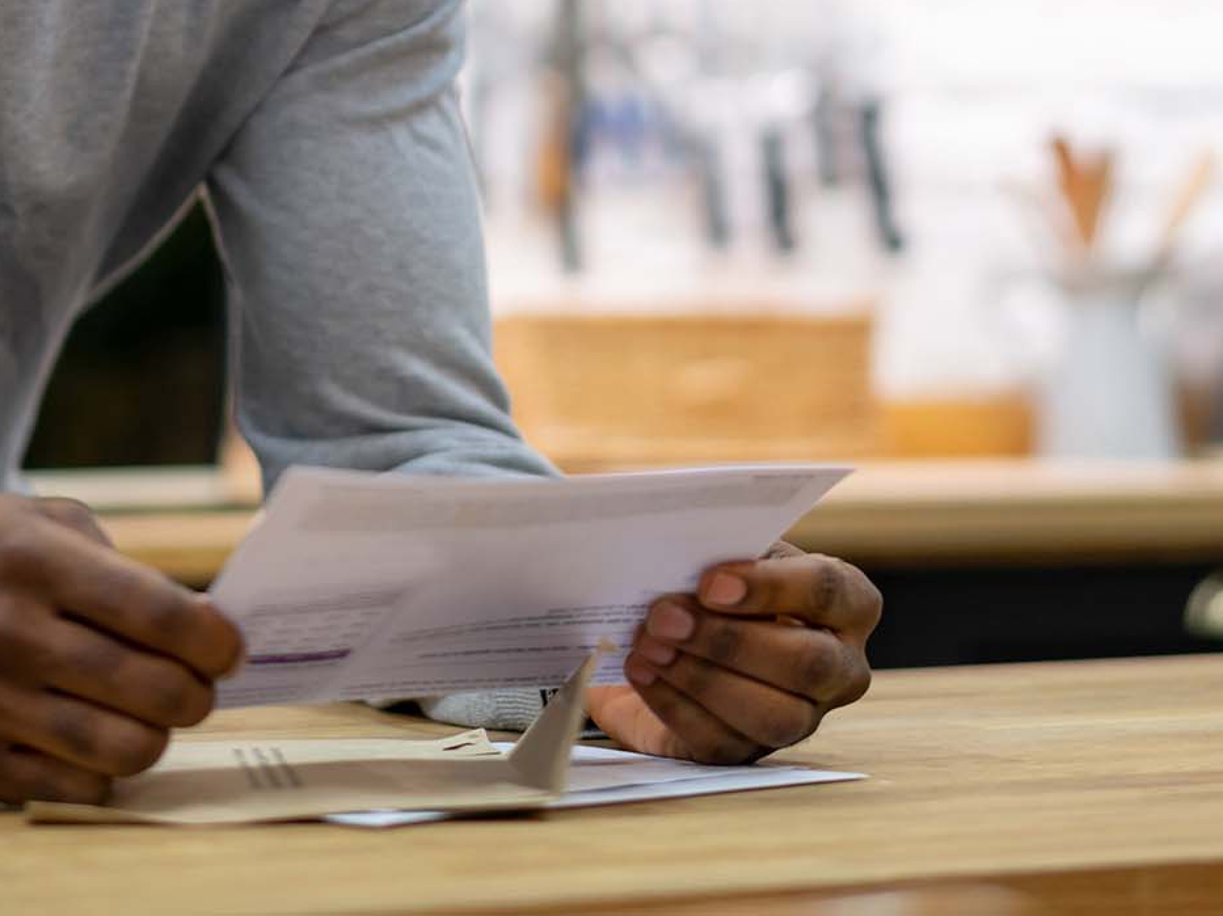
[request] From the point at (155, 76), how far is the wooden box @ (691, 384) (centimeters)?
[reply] 144.4
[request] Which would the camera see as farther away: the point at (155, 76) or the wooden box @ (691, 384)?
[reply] wooden box @ (691, 384)
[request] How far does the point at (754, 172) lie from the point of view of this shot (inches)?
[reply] 166.9
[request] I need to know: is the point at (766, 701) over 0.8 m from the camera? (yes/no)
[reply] Yes.
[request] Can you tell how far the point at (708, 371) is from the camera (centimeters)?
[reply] 387.6
